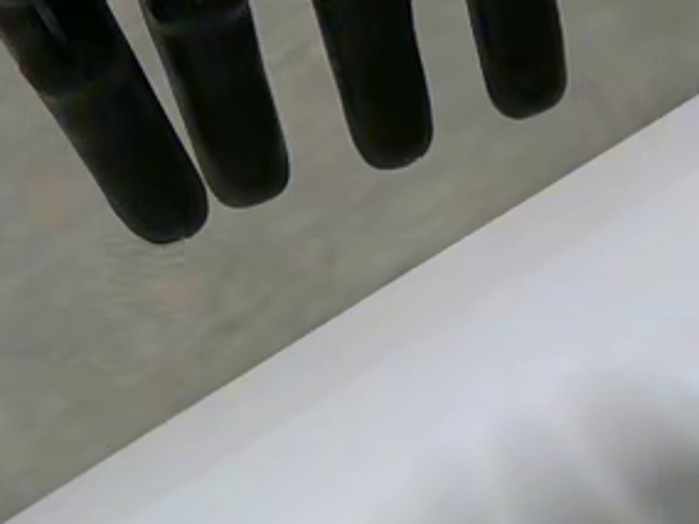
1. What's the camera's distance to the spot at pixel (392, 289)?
It's roughly 22.8 in from the lens.
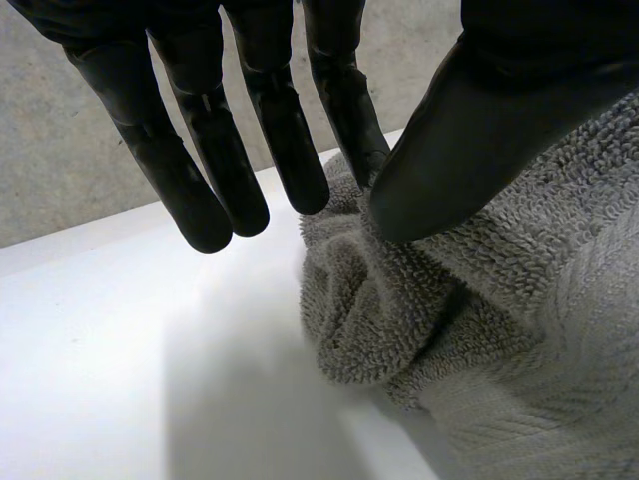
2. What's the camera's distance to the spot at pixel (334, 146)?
It's roughly 27.6 in from the lens.
